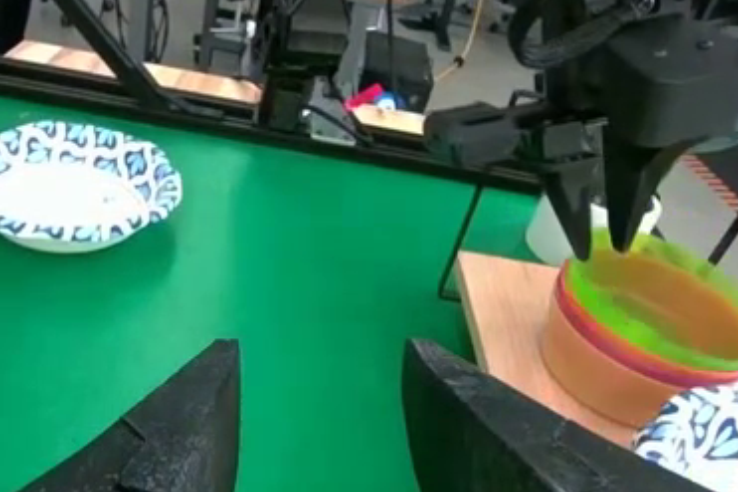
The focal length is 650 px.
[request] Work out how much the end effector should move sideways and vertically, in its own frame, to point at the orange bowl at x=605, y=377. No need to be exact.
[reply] right: 18 cm, down: 14 cm
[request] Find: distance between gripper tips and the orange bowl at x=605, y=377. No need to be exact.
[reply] 33 cm
